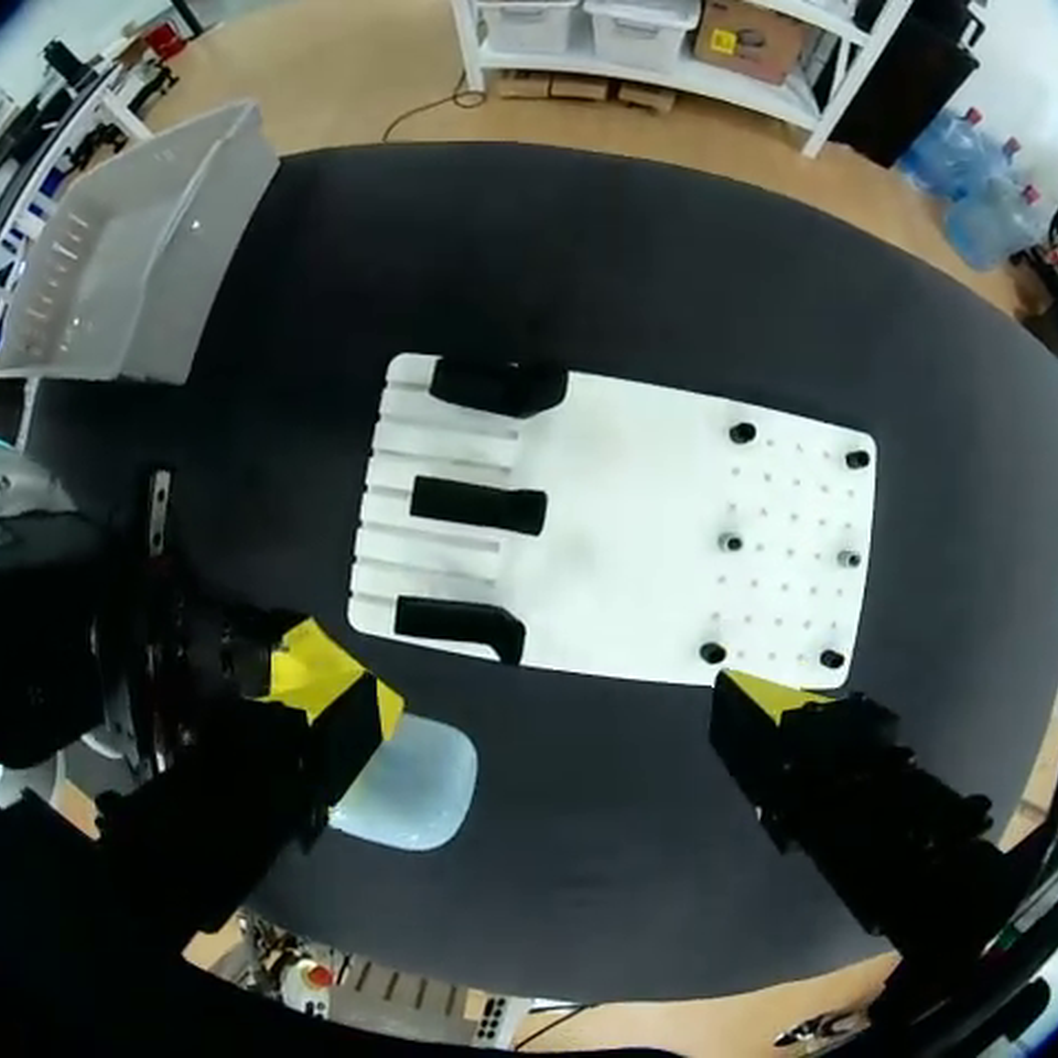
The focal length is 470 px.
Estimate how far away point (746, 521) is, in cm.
24.1
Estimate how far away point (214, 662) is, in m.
0.11
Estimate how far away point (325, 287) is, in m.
0.25
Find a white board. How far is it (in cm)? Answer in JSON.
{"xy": [629, 583], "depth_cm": 23.9}
